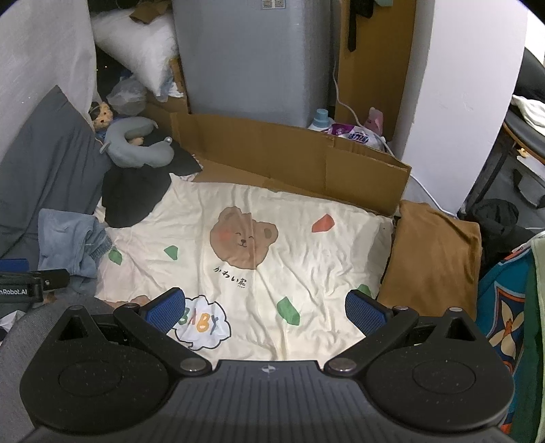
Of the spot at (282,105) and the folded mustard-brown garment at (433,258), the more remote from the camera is the spot at (282,105).
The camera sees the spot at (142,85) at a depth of 28.9 inches.
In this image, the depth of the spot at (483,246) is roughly 20.4 inches.
